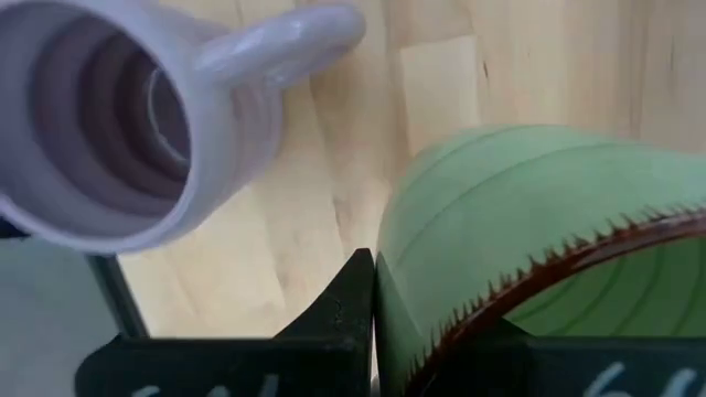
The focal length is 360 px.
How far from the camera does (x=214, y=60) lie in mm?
99

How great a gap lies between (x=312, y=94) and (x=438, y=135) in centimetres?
7.5

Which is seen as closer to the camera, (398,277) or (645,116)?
(398,277)

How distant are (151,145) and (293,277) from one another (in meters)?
0.113

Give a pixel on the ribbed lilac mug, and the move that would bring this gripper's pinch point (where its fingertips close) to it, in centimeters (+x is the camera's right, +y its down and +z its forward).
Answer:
(120, 121), offset (-12.0, -5.6, 6.0)

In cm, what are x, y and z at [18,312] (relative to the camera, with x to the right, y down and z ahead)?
(-22.7, 7.6, 24.3)

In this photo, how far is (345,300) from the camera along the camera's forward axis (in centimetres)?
7.1

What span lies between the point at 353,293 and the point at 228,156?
7.1 centimetres

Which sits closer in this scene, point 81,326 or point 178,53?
point 178,53

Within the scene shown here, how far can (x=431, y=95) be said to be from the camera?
0.652 feet

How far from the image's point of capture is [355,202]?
0.217 metres

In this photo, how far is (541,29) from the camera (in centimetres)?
18.8

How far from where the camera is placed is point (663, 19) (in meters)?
0.187

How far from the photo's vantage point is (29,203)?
105mm

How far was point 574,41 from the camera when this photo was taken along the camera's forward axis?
190 mm

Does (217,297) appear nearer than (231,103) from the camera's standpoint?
No

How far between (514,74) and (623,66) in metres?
0.060

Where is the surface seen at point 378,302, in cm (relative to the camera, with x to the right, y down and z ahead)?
(0.7, 2.4, 8.6)
